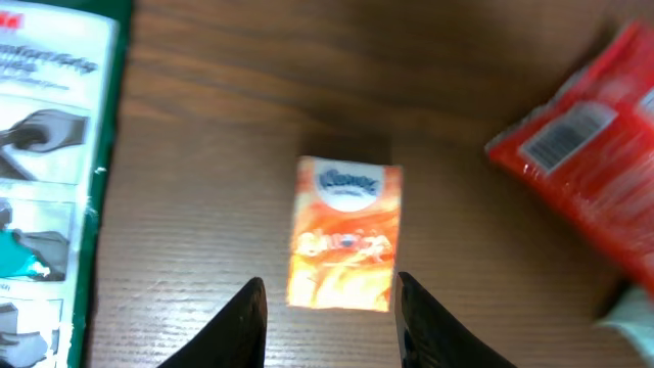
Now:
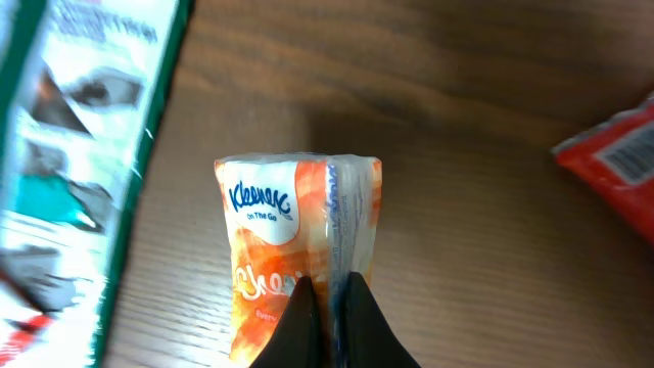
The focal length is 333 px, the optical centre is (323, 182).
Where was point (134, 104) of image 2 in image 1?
[81, 142]
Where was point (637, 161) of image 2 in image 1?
[550, 151]
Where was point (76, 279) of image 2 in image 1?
[39, 332]
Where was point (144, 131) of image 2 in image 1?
[96, 166]
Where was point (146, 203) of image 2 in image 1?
[107, 242]
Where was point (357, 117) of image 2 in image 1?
[310, 133]
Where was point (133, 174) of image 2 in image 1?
[89, 213]
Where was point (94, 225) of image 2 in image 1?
[52, 273]
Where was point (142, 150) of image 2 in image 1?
[96, 187]
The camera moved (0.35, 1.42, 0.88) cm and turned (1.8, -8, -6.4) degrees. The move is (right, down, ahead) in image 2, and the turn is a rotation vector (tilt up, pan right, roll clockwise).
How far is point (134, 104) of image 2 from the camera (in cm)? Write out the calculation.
In image 1: (81, 142)
Lens distortion: small
With the camera's turn undone = (81, 142) rotated by (-1.8, 8, 6.4) degrees = (151, 134)
Parallax in y = 134 - 104 = 30 px
Pixels from centre = 134 - 182 = -48 px
Depth = (focal length · move down - pixels from centre · move ahead) / parallax = (333 · 1.42 - (-48) · 0.88) / 30 = (472.86 - (-42.24)) / 30 = 515.1 / 30 = 17.2 cm
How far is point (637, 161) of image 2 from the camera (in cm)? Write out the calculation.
In image 1: (550, 151)
Lens distortion: small
With the camera's turn undone = (550, 151) rotated by (-1.8, 8, 6.4) degrees = (627, 190)
Parallax in y = 190 - 161 = 29 px
Pixels from centre = 190 - 182 = 8 px
Depth = (focal length · move down - pixels from centre · move ahead) / parallax = (333 · 1.42 - 8 · 0.88) / 29 = (472.86 - 7.04) / 29 = 465.82 / 29 = 16.1 cm
